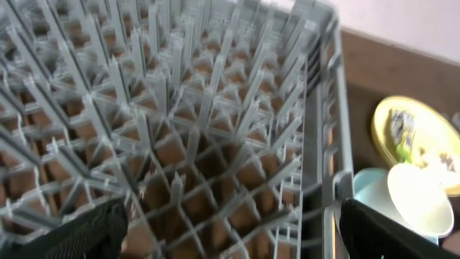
Would you say the light blue bowl at pixel (366, 179) is less than 50 centimetres from the gripper's fingertips? (yes/no)
Yes
